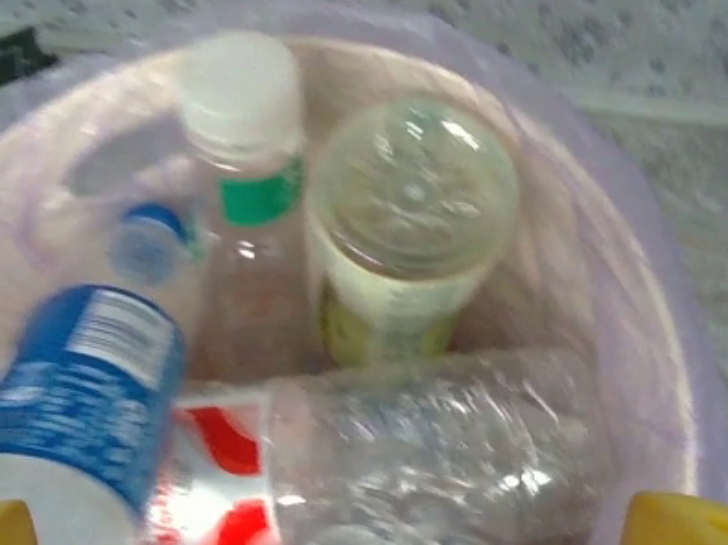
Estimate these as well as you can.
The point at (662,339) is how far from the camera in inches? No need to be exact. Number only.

8

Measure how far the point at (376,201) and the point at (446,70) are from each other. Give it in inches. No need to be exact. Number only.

2

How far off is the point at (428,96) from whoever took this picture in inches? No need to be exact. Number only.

9

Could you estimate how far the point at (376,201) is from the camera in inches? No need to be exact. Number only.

9

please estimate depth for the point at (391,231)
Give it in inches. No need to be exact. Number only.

9

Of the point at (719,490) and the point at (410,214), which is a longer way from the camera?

point at (410,214)

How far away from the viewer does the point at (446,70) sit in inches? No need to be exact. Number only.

9

